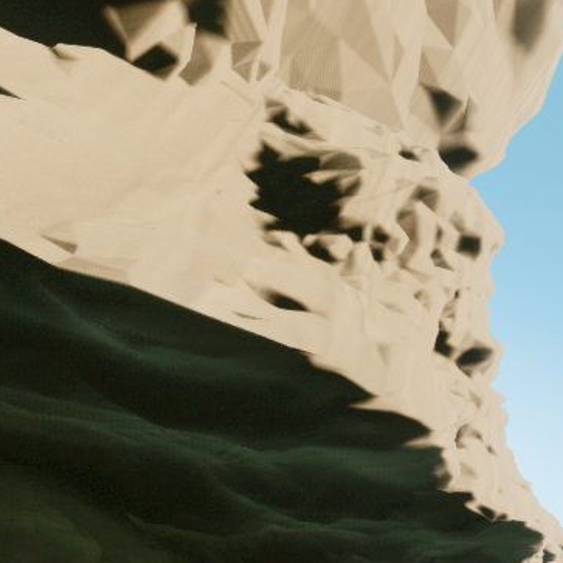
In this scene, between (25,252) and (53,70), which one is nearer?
(25,252)

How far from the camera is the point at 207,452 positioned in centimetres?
969

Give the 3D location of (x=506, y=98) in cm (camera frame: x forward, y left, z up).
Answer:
(2399, -1041, 828)

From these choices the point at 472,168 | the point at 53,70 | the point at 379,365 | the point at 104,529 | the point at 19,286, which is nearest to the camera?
the point at 19,286

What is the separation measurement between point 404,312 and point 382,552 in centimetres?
895

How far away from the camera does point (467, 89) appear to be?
70.7 feet

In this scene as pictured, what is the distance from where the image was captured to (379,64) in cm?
1820

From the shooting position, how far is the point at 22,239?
3.73 metres

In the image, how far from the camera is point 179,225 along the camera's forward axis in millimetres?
6530

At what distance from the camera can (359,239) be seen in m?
10.1

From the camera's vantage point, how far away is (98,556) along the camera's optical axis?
938cm

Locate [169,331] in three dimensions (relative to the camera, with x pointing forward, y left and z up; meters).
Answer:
(4.09, 0.92, -0.43)

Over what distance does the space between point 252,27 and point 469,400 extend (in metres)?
8.65

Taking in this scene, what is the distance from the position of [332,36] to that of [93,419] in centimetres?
1387

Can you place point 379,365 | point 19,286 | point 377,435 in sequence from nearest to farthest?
point 19,286, point 379,365, point 377,435

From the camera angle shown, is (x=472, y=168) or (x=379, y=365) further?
(x=472, y=168)

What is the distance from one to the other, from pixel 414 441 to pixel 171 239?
432 cm

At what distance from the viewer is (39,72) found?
285 inches

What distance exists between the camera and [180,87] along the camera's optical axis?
1003 centimetres

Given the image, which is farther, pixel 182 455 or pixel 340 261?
pixel 182 455

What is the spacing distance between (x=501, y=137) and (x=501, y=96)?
194cm

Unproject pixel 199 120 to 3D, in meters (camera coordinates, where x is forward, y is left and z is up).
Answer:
(9.89, 1.55, 2.98)

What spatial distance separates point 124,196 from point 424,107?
17801 millimetres
